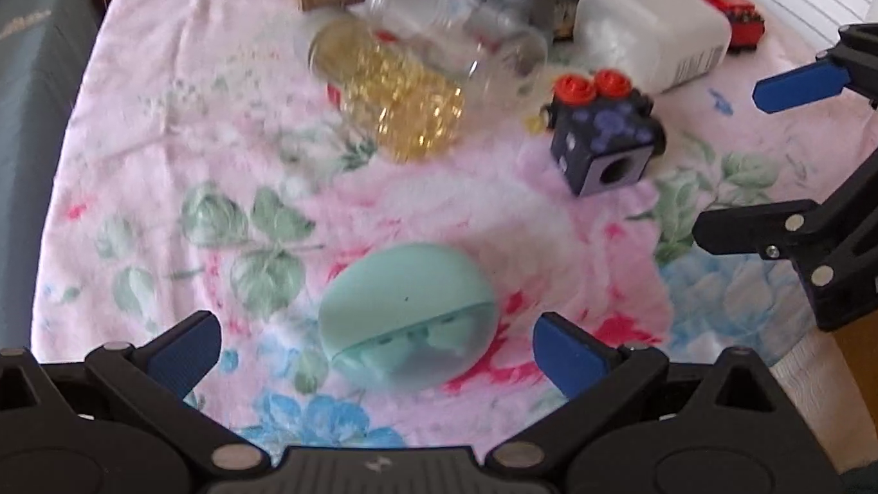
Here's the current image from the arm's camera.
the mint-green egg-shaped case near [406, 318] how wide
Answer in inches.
That'd be about 2.2 in.
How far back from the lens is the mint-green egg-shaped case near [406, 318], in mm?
140 mm or so.
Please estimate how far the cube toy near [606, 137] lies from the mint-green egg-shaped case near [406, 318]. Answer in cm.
I'd say 10.9 cm.
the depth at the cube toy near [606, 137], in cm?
17.6 cm.
